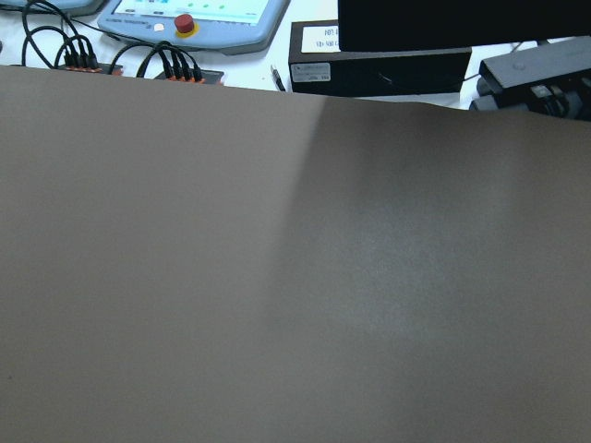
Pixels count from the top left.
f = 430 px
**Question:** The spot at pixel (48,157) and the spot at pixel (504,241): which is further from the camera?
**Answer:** I'd go with the spot at pixel (48,157).

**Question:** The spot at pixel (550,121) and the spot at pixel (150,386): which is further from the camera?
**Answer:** I'd go with the spot at pixel (550,121).

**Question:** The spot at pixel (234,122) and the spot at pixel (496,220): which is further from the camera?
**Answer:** I'd go with the spot at pixel (234,122).

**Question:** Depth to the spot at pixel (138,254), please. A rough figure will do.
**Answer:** 16 inches.

